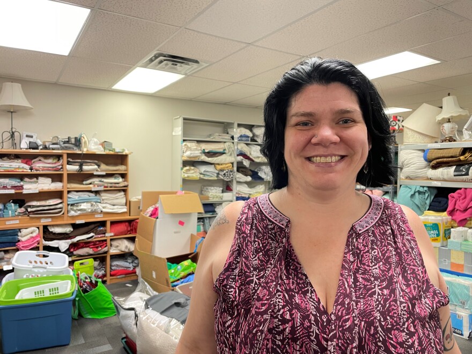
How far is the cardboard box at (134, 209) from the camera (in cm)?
446.1
